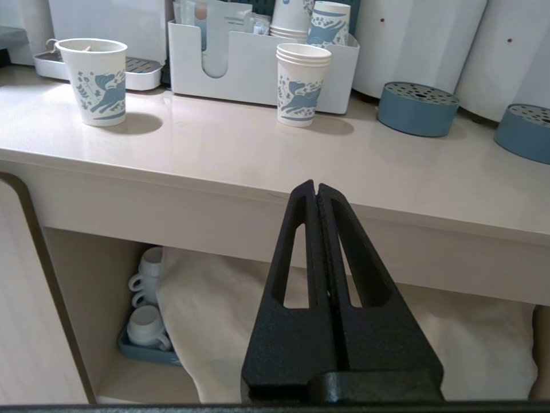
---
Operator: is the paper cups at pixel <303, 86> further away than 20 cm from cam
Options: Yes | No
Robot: Yes
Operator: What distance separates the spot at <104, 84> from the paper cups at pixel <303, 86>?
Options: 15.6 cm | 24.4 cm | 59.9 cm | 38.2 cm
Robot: 24.4 cm
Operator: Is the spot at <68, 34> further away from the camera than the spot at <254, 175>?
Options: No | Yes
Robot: Yes
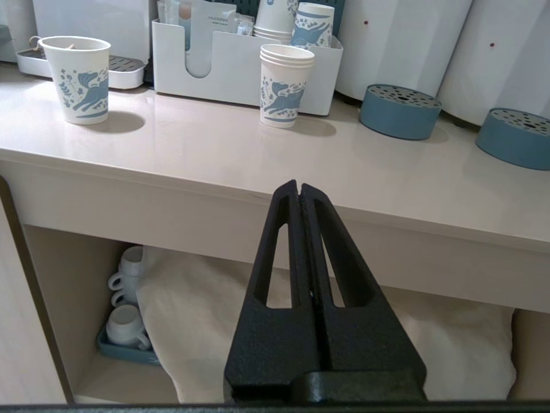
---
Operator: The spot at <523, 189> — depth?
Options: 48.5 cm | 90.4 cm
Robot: 48.5 cm
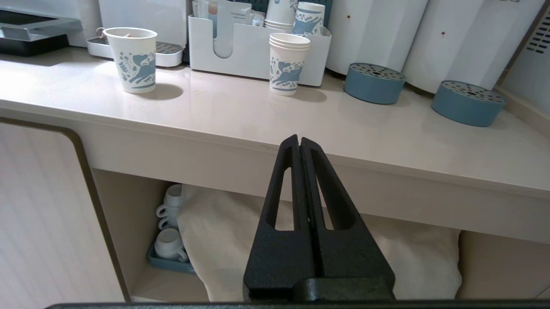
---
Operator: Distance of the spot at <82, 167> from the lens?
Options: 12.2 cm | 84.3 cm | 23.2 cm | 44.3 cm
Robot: 44.3 cm
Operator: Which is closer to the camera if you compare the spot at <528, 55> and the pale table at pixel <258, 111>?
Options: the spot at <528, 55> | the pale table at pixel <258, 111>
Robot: the pale table at pixel <258, 111>
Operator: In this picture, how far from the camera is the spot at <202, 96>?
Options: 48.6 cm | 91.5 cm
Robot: 48.6 cm
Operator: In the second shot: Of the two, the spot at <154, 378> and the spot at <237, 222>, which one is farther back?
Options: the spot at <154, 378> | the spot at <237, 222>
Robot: the spot at <154, 378>
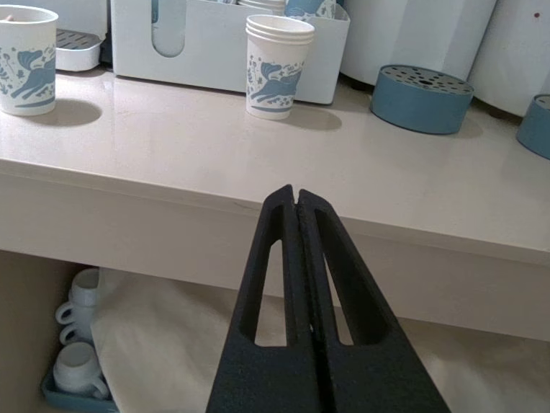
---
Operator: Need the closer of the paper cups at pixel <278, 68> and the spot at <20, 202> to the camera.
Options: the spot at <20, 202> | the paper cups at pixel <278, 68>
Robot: the spot at <20, 202>
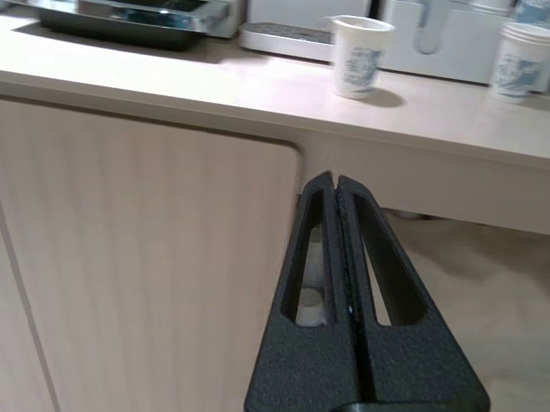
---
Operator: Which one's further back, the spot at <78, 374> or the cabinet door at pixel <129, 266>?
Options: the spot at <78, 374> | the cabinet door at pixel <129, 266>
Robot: the spot at <78, 374>
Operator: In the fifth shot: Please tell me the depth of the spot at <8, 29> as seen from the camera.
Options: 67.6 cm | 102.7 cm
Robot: 67.6 cm
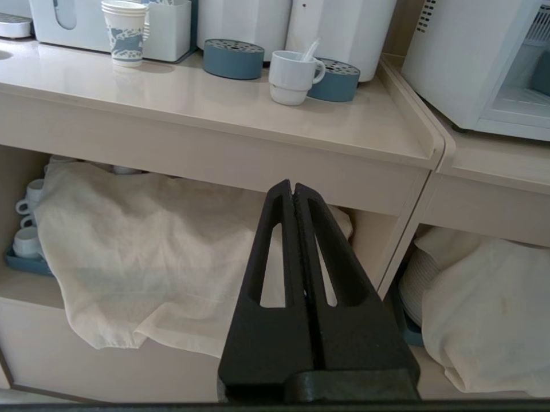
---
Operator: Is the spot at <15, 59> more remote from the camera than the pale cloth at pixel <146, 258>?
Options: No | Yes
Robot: No
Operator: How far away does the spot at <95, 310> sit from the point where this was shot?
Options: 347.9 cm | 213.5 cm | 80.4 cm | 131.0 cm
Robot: 80.4 cm
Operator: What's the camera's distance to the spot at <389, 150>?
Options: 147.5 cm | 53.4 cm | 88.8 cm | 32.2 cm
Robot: 53.4 cm
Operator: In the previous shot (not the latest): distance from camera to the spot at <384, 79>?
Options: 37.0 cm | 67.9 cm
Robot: 67.9 cm
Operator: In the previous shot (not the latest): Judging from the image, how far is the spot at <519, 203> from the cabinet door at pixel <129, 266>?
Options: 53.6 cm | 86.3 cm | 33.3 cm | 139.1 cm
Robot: 53.6 cm
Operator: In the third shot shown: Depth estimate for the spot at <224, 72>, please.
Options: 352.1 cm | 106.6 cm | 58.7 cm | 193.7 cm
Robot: 58.7 cm
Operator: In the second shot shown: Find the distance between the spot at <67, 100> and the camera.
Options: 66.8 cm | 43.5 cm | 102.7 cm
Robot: 43.5 cm
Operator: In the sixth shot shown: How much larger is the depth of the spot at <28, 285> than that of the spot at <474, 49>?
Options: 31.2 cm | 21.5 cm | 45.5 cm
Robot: 21.5 cm
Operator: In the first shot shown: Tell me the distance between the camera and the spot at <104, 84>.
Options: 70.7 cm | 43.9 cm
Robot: 43.9 cm
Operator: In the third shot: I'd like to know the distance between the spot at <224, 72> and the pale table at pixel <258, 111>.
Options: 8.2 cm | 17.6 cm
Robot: 17.6 cm
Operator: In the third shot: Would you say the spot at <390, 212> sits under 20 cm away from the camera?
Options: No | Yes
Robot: No
